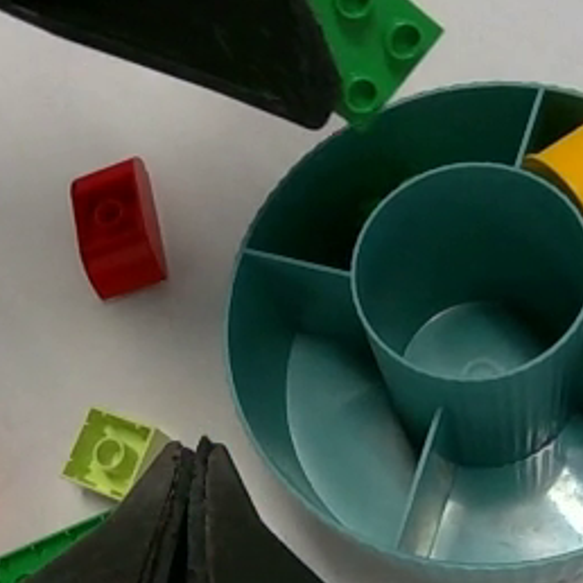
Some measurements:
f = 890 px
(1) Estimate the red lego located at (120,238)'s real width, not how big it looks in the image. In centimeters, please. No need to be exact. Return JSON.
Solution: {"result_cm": 4}
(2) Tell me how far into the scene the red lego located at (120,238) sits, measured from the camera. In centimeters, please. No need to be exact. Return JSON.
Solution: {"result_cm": 38}
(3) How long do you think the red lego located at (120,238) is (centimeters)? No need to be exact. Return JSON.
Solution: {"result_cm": 6}
